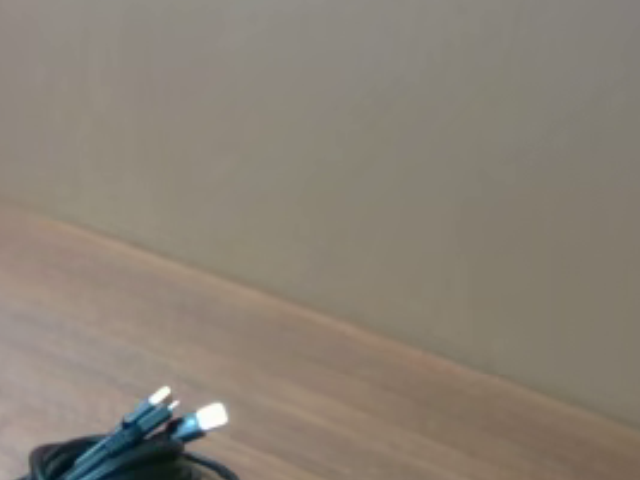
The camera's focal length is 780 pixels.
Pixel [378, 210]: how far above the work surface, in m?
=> 0.103 meters
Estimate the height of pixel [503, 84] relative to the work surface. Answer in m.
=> 0.223 meters
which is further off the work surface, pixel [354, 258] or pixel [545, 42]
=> pixel [545, 42]
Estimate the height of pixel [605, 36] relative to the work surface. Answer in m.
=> 0.269 meters
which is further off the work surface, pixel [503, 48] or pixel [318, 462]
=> pixel [503, 48]
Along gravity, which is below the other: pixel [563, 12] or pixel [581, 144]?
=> pixel [581, 144]
